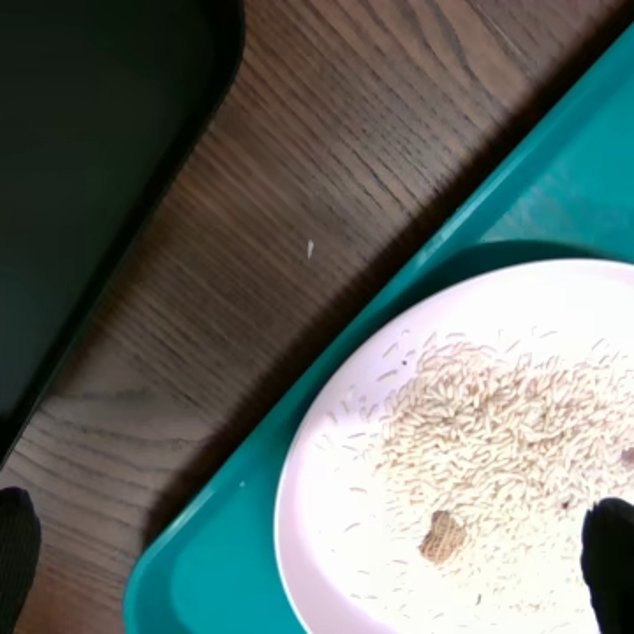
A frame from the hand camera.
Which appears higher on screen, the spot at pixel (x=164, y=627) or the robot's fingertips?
The robot's fingertips
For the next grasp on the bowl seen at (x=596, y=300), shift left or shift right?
Right
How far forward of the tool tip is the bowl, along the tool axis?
Approx. 4.2 inches
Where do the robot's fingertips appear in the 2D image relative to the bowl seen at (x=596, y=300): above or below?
Below
